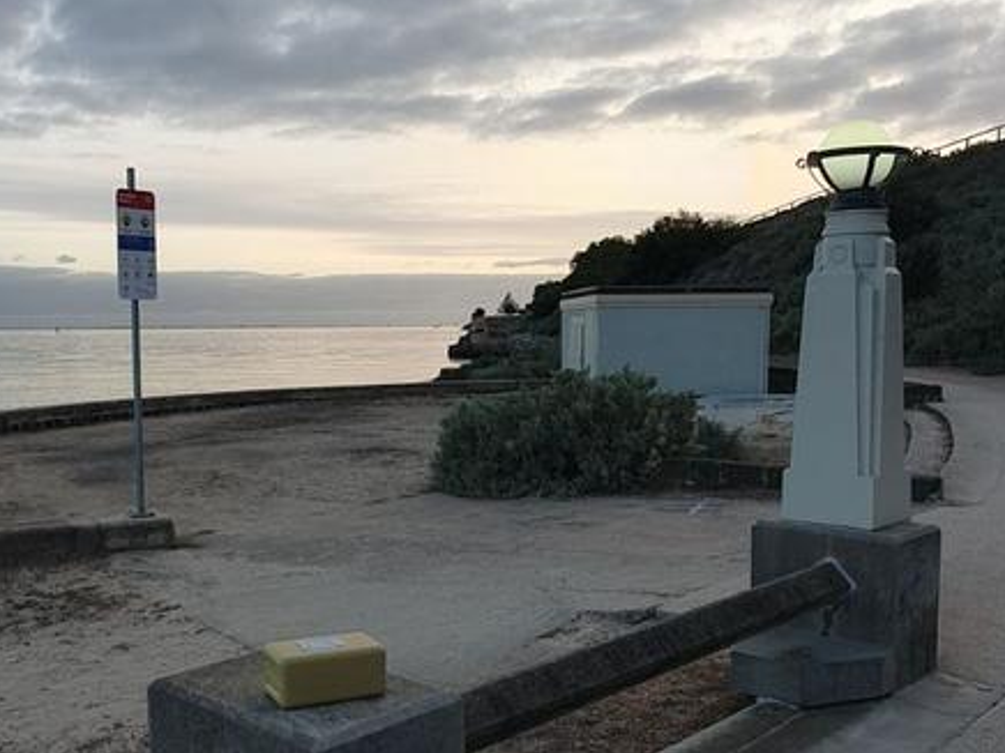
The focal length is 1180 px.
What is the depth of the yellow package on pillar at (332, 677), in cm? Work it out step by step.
Endpoints: (261, 678), (387, 664)
True span ~ 28.0 cm
Apparent span = sqrt((387 - 261)**2 + (678 - 664)**2) = 127 px
Depth = focal length * true span / apparent span = 1180 * 28.0 / 127 = 260.2 cm
